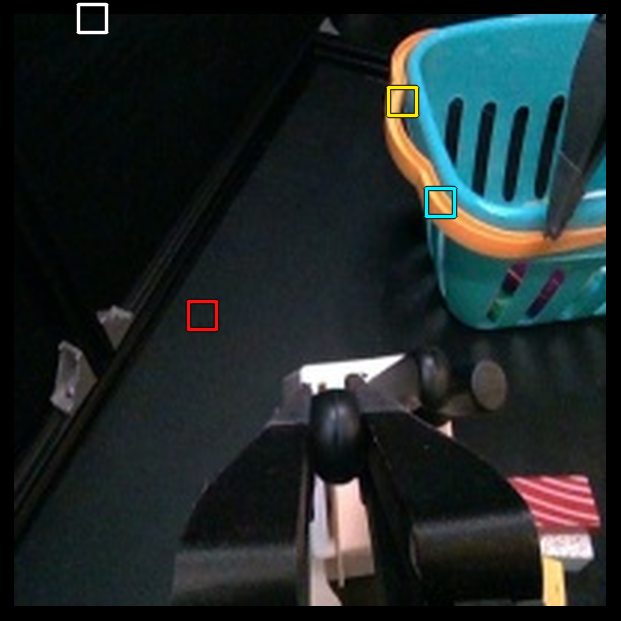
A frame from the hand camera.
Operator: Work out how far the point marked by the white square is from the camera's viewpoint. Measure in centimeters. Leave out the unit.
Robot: 29.9
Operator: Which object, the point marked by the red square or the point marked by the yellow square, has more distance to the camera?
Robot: point marked by the red square
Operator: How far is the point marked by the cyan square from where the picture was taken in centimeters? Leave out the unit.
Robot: 28.4
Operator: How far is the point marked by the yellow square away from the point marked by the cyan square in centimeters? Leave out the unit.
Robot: 8.3
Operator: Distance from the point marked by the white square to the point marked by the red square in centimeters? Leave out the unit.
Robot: 18.5
